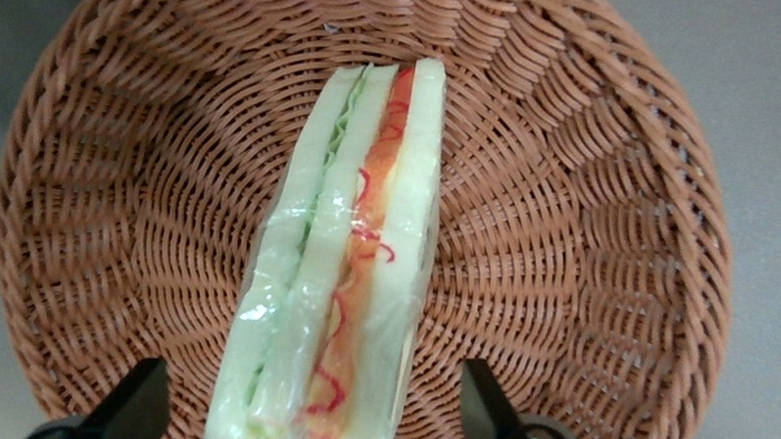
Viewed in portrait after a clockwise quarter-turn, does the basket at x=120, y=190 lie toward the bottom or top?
top

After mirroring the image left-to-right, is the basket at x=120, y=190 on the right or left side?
right

